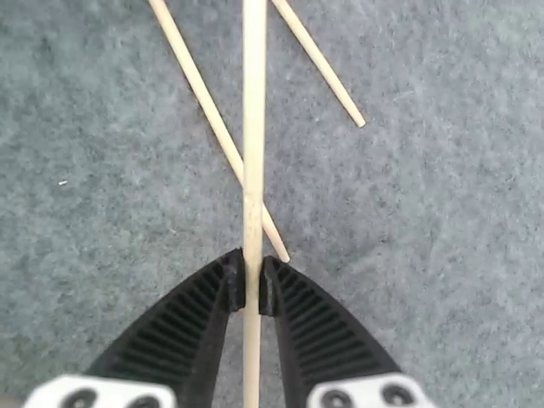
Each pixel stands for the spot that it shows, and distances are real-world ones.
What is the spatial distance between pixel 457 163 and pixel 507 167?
4.8 cm

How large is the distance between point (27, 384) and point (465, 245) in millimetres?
244

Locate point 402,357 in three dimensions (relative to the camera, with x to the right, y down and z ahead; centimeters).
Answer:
(7.7, 9.0, 22.5)

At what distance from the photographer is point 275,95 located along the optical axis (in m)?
0.20

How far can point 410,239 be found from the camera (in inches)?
9.02

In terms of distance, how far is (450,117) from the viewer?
245 millimetres

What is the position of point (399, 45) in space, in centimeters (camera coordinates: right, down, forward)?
(7.7, -9.2, 22.8)

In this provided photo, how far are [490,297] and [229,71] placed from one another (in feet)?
0.72

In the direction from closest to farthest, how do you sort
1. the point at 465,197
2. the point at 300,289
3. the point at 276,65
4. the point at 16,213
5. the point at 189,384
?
the point at 189,384 < the point at 300,289 < the point at 16,213 < the point at 276,65 < the point at 465,197

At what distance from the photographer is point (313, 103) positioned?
0.669ft

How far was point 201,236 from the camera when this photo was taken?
0.581 feet

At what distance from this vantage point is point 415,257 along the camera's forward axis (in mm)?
230

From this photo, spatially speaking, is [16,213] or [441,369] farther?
[441,369]

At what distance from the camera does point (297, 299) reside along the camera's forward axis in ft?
0.36

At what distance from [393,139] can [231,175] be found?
0.10m

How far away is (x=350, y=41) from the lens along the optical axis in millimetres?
214

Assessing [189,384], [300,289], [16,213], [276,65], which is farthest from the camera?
[276,65]

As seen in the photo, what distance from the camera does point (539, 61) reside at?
284mm

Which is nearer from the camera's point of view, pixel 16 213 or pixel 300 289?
pixel 300 289

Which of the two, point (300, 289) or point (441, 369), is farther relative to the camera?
point (441, 369)

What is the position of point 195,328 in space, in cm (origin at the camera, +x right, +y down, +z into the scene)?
(-1.8, 3.2, 9.6)

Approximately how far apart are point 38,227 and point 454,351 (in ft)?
0.79

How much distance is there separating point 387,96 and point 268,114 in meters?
0.08
